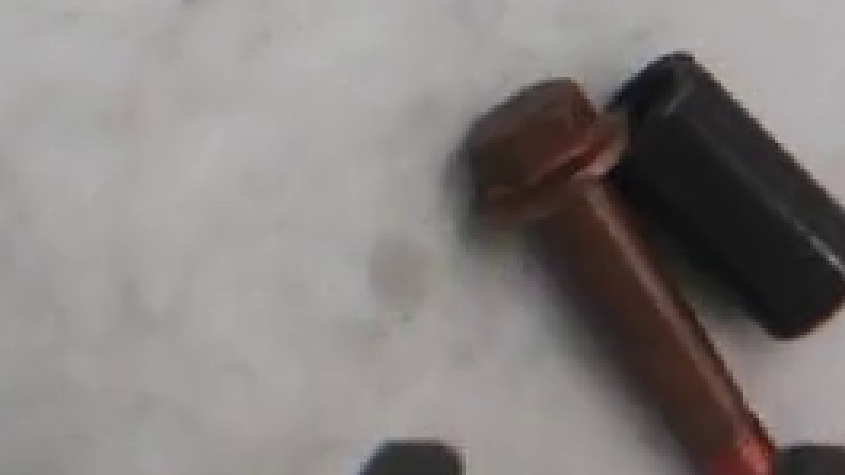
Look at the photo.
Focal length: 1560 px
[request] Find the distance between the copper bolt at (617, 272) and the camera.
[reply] 178mm
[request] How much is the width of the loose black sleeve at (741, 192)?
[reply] 17mm
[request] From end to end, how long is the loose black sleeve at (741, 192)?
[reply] 37mm
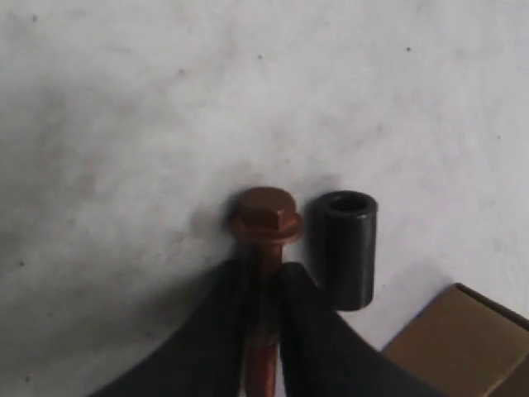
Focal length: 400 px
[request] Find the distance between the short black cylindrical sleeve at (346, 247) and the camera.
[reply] 109mm
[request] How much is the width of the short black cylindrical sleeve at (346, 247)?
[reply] 16mm
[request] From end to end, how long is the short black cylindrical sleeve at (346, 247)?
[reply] 34mm
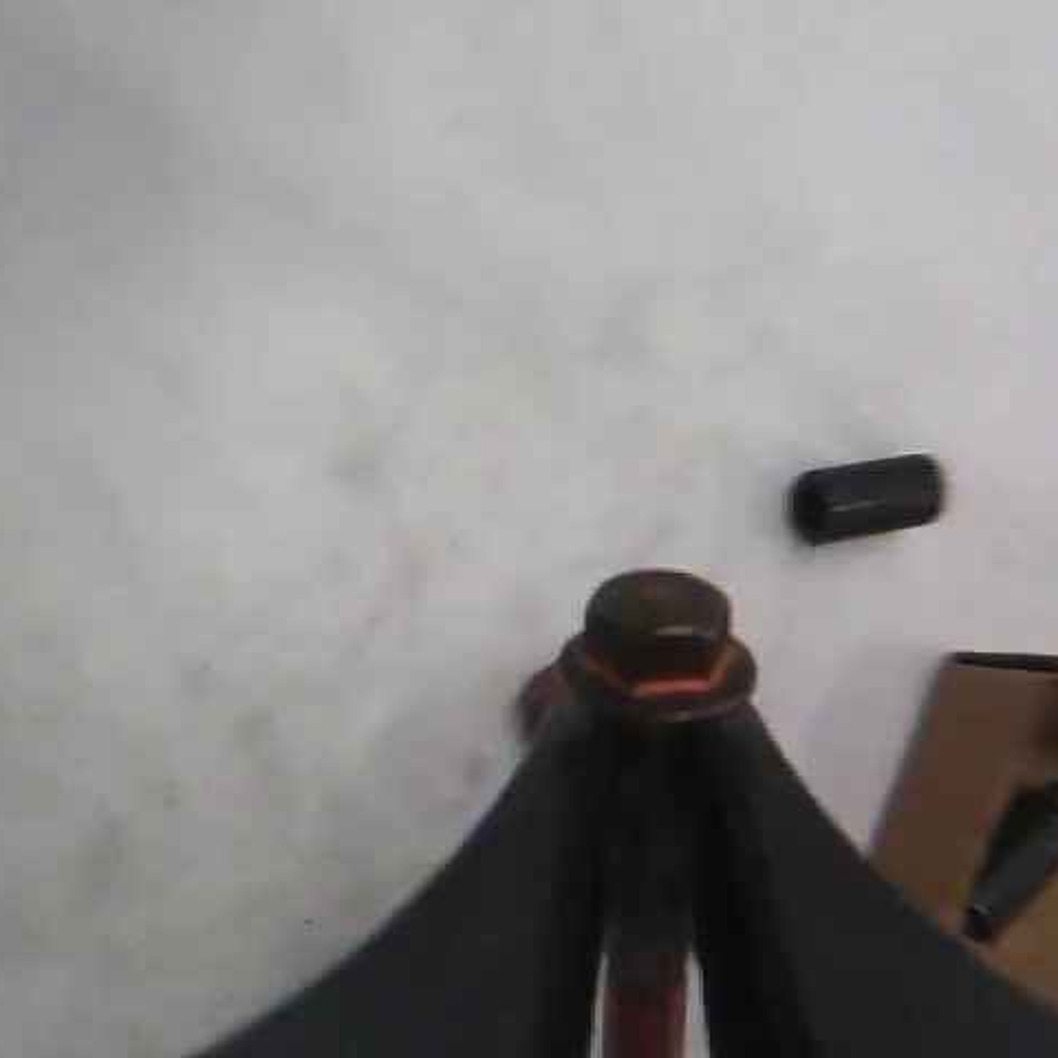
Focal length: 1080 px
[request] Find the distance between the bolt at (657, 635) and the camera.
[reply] 100mm
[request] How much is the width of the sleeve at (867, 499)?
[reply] 17mm
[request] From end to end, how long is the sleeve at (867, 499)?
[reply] 37mm
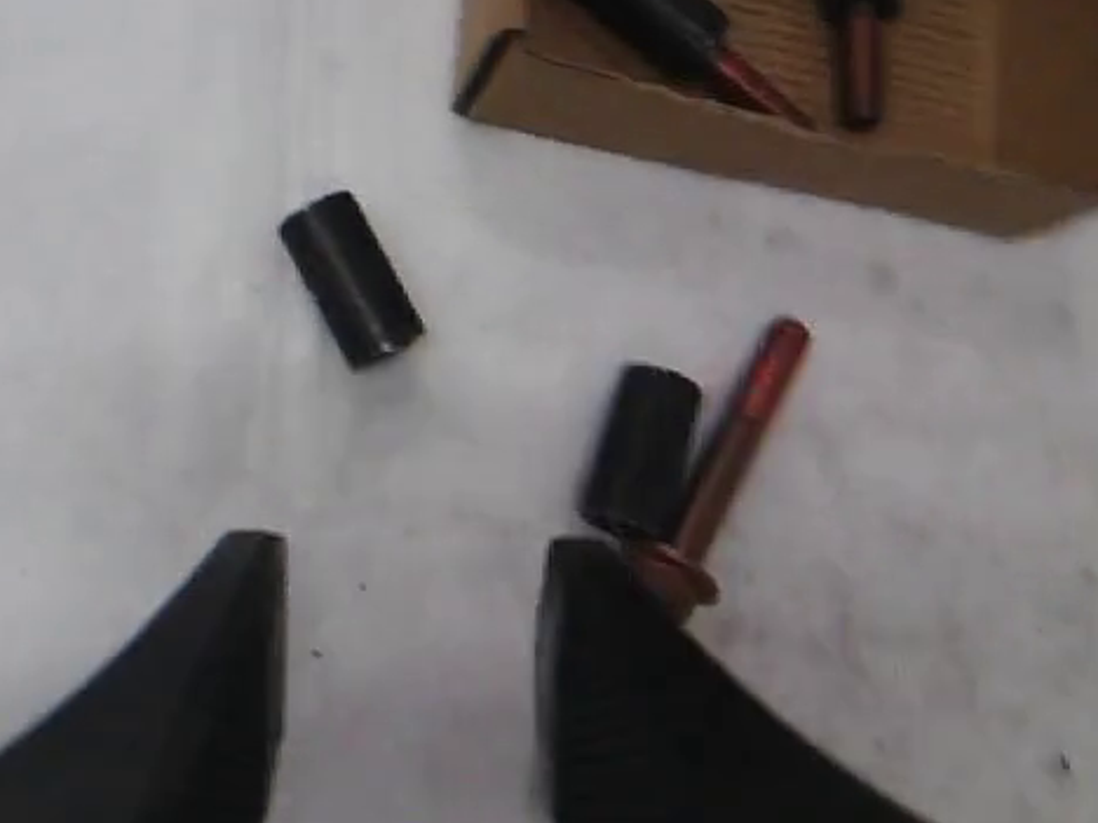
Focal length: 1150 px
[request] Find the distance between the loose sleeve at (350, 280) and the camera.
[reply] 236mm
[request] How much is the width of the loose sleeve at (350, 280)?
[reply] 18mm
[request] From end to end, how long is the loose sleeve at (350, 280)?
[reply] 36mm
